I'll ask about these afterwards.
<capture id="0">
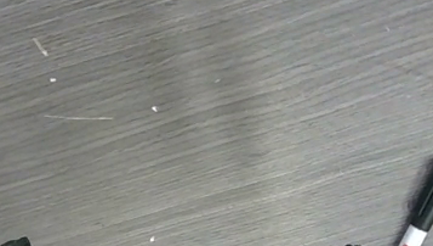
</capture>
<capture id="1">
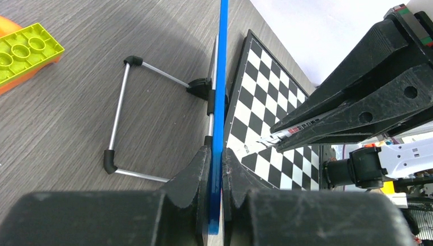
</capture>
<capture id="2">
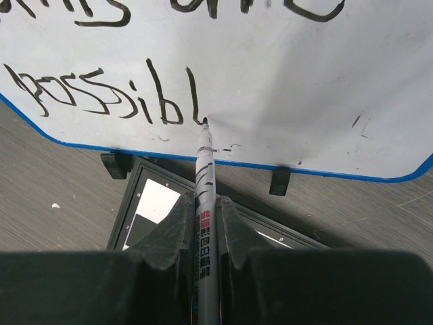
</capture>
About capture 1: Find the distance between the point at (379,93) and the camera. around 15.5cm
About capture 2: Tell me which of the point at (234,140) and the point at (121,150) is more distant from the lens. the point at (121,150)
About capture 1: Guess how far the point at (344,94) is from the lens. around 18.3cm
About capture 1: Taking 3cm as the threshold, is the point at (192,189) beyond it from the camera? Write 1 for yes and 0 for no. 1
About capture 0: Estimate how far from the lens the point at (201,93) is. around 28.4cm
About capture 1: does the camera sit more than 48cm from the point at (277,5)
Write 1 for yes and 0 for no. 1
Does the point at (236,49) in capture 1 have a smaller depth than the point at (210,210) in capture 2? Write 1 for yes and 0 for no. 0
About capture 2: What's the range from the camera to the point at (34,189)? around 31.1cm
